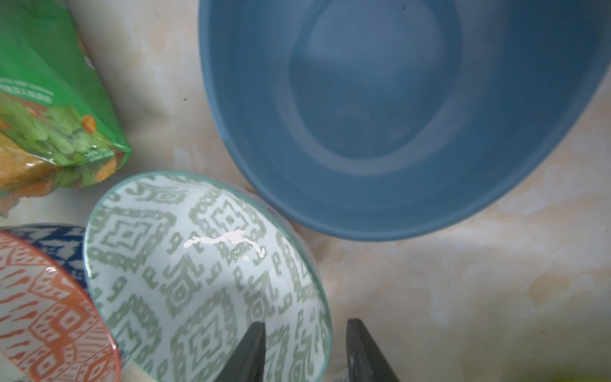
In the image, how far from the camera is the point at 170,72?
0.12m

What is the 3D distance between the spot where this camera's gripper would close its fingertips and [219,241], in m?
0.07

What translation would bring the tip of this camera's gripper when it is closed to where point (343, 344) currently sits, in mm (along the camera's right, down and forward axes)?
(29, 47, 60)

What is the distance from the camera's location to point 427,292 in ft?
0.42

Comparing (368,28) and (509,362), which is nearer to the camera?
(368,28)

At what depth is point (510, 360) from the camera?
13.1 centimetres

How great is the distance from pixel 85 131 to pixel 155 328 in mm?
107

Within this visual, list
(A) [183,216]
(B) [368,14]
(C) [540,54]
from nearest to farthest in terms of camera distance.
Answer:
(C) [540,54]
(B) [368,14]
(A) [183,216]

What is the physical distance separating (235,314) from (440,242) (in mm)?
125

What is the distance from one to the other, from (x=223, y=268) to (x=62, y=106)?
111 millimetres

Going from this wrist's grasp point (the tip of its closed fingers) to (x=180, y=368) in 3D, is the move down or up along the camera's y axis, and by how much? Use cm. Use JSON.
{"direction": "down", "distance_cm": 4.0}

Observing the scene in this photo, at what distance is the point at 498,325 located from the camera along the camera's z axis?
0.13 metres

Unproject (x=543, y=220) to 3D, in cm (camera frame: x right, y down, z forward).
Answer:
(11.8, 0.9, 10.5)

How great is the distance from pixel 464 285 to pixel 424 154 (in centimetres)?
7.9

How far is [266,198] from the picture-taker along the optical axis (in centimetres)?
9.1

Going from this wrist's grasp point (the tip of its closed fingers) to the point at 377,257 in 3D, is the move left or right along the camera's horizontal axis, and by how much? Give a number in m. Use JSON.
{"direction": "right", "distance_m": 0.045}

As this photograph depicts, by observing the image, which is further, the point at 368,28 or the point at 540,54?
the point at 368,28

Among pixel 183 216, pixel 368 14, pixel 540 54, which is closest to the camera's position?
pixel 540 54

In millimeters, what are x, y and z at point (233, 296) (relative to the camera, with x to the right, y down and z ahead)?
(-43, 55, 132)

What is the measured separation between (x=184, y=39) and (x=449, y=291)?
0.20m

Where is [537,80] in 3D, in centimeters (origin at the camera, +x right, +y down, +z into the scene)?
(7.4, -3.5, 6.8)

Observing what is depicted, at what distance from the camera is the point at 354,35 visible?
9.6 centimetres

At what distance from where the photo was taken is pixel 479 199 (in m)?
0.08

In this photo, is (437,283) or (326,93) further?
(437,283)

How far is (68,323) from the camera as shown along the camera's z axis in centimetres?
11.5

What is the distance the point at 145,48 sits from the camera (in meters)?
0.12

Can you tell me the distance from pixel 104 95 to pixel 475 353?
26.6 centimetres
